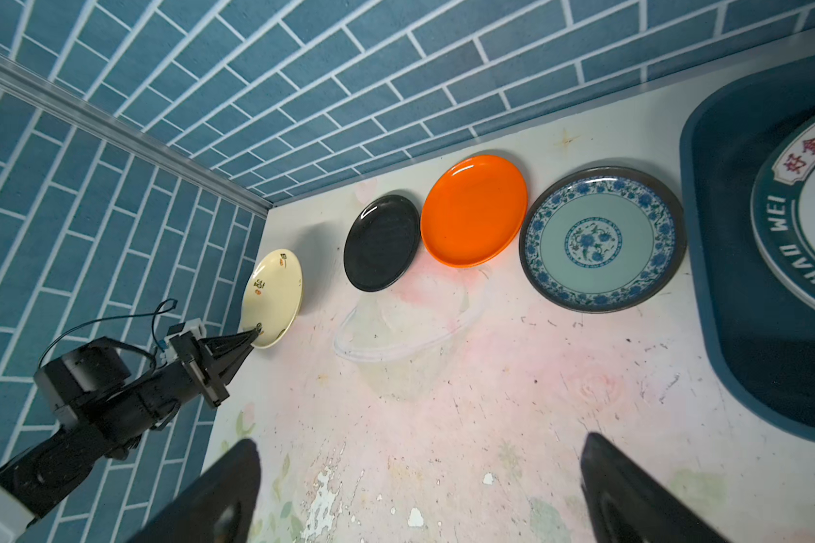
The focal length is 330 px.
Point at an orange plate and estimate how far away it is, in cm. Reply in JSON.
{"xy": [476, 200], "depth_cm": 44.6}
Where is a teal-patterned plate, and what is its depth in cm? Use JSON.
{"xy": [602, 236], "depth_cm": 34.7}
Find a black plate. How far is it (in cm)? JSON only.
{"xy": [382, 241], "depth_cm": 52.0}
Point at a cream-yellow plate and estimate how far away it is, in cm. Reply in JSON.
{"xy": [272, 297], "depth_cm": 54.8}
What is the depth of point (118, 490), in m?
0.564
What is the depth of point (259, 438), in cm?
55.8
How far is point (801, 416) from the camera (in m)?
0.226
